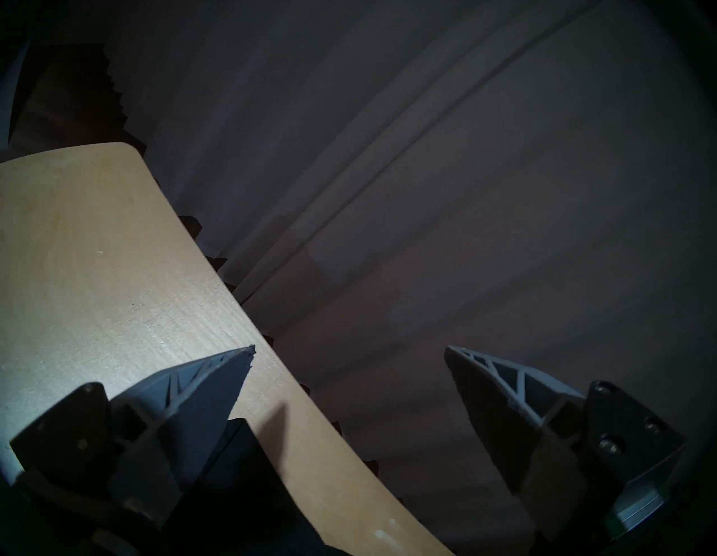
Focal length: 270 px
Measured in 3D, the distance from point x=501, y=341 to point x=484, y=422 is 29in.
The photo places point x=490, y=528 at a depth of 37in.
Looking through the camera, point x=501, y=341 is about 28in away.
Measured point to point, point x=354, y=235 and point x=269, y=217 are 12in apart.
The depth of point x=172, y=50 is 32in.
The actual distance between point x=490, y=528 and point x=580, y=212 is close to 52in.
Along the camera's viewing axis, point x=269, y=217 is 35in out.
